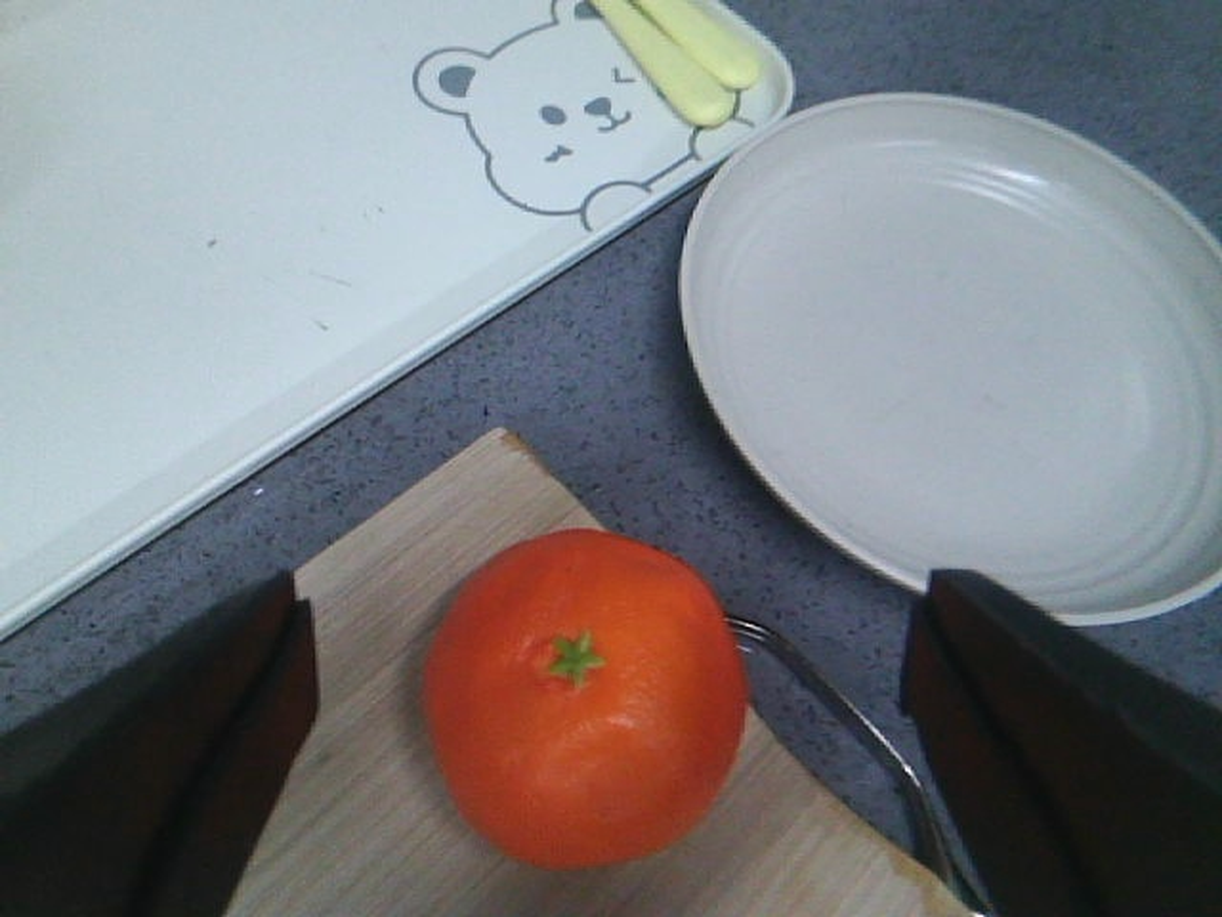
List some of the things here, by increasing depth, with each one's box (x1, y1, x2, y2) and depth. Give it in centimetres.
- red tomato: [424, 529, 748, 869], 18.4 cm
- wooden cutting board: [231, 430, 966, 917], 21.7 cm
- metal utensil: [727, 617, 989, 917], 23.5 cm
- white tray: [0, 0, 792, 636], 30.0 cm
- white plate: [682, 94, 1222, 625], 32.1 cm
- yellow utensil: [590, 0, 735, 128], 35.1 cm
- yellow utensil: [634, 0, 760, 90], 36.0 cm

